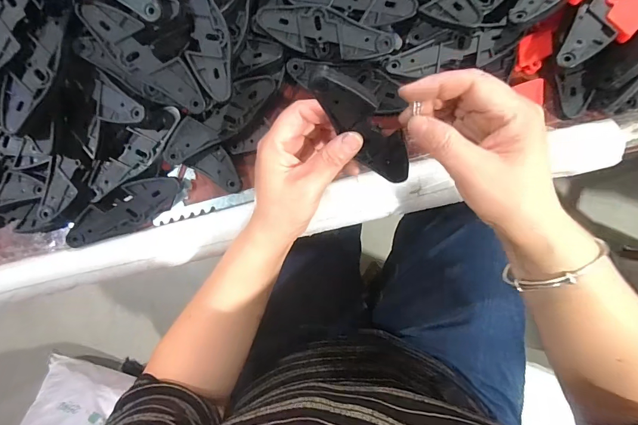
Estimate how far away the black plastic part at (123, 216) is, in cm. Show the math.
Edge pixels: (71, 228), (181, 191)
Actual span ≈ 11.5 cm
Apparent span = sqrt((181 - 71)^2 + (228 - 191)^2) = 116 px
Focal length ≈ 350 px
Depth = focal length * actual span / apparent span = 350 * 11.5 / 116 = 34.7 cm
